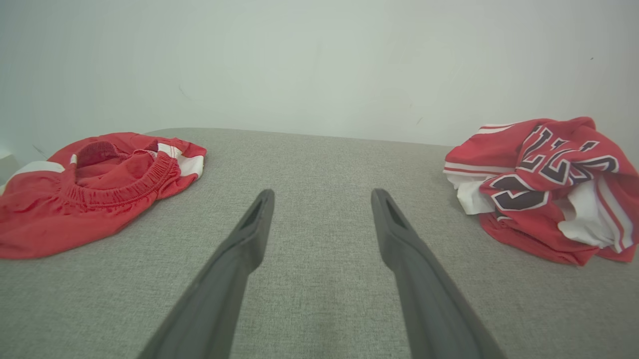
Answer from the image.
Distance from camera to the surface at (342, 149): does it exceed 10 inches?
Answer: yes
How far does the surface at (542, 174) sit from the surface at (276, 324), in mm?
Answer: approx. 261 millimeters
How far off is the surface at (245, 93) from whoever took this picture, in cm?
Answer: approx. 57.7 centimeters
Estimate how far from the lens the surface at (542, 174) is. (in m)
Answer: approx. 0.211 meters
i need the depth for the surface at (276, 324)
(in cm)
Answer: approx. 16.8 centimeters
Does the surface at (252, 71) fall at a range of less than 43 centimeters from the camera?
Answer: no
